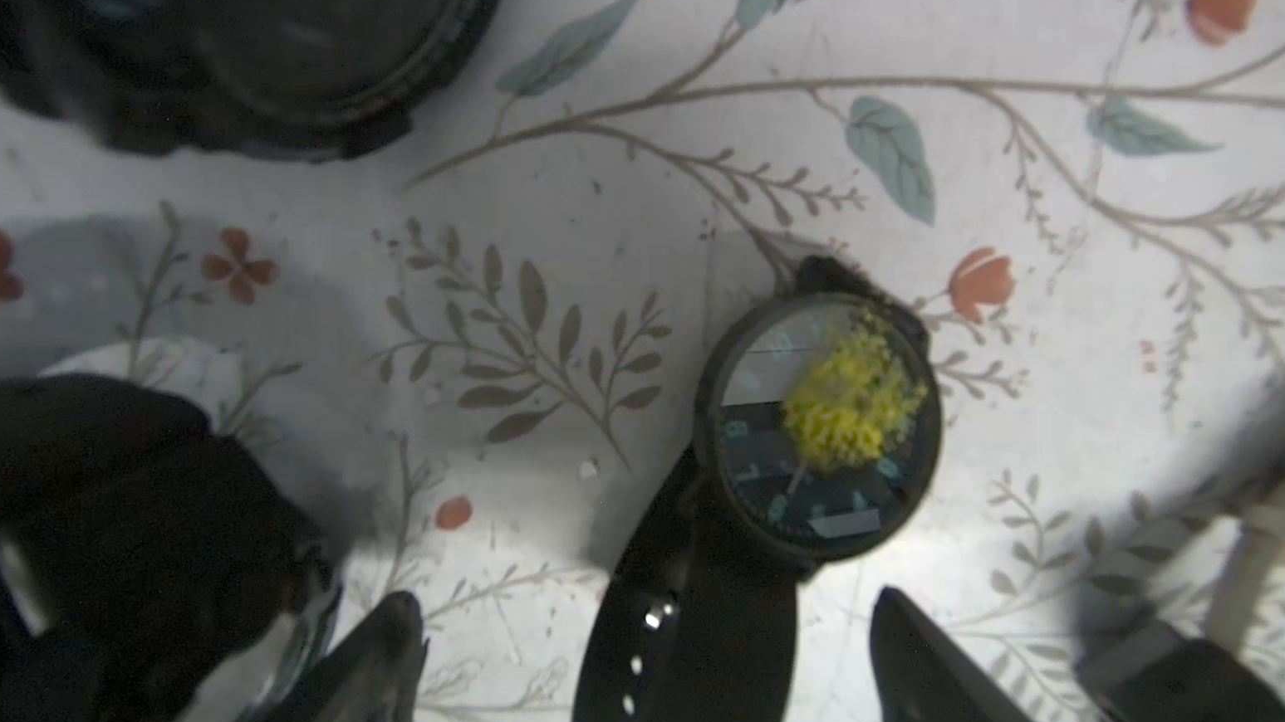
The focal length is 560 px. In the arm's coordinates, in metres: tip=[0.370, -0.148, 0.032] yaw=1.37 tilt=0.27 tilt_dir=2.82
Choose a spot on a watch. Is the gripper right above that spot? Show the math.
Watch: pixel (759, 510)
Where the gripper would land: (639, 617)
Gap right in the picture ≈ 0.019 m
Gap up in the picture ≈ 0.021 m
Picture right, in the arm's axes = (cos(yaw), sin(yaw)) = (cos(1.37), sin(1.37)) = (0.199, 0.980)
Picture up, in the arm's axes = (-sin(yaw), cos(yaw)) = (-0.980, 0.199)
Move = gap right × picture right + gap up × picture up = 0.019 × (0.199, 0.980) + 0.021 × (-0.980, 0.199) = (-0.017, 0.023) m
Target = tip + move = (0.370, -0.148) + (-0.017, 0.023) = (0.353, -0.125) m
Length of the move = √((-0.017)² + 0.023²) = 0.029 m
Lined up (within 0.02 m)? 0.029 ≥ 0.02, so no
